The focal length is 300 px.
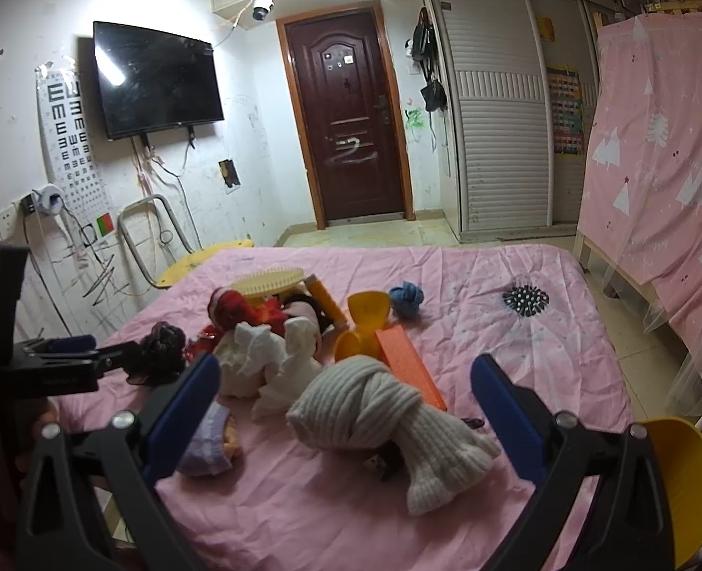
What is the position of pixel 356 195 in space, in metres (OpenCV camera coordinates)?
(0.054, -0.815, 2.675)

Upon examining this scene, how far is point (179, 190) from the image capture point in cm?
128.7

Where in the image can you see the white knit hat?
(379, 417)

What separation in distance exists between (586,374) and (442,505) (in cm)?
15.6

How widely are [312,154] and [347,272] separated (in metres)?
2.431

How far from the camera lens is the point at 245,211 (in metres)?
2.013

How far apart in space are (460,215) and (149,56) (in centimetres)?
213.1

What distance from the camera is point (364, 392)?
15.1 centimetres

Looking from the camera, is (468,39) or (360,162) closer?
(468,39)

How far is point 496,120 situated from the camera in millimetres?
1625

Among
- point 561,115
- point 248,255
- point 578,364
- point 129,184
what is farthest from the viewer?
point 561,115

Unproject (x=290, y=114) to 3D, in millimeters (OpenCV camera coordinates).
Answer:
(-520, -1474, 2286)

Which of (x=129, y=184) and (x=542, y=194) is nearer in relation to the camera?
(x=129, y=184)

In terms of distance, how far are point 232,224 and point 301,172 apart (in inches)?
39.96

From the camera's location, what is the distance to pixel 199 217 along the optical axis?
1.457 meters

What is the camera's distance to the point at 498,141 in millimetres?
1697

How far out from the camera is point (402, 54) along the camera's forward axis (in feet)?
6.287

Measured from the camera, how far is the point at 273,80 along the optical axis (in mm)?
2116
